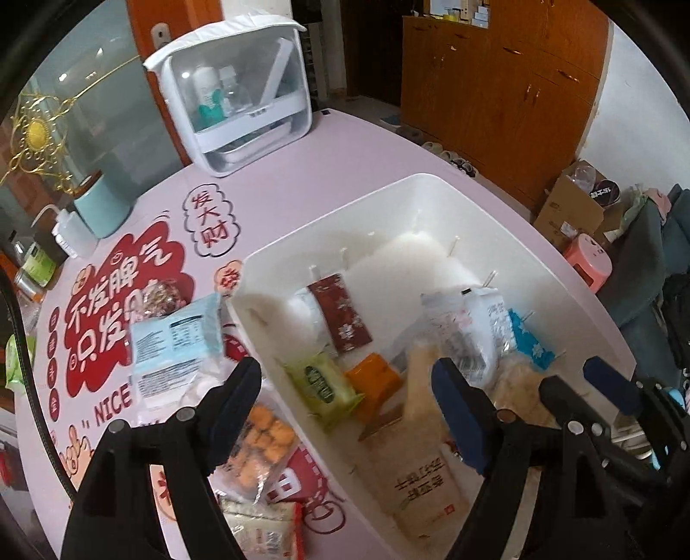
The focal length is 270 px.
Which is further off, pixel (367, 473) or pixel (524, 225)?
A. pixel (524, 225)
B. pixel (367, 473)
Answer:
A
Which is further off, pixel (481, 398) or pixel (336, 399)?
A. pixel (481, 398)
B. pixel (336, 399)
Answer:
B
Which is further off, pixel (387, 245) or pixel (193, 196)?
A. pixel (193, 196)
B. pixel (387, 245)
Answer:
A
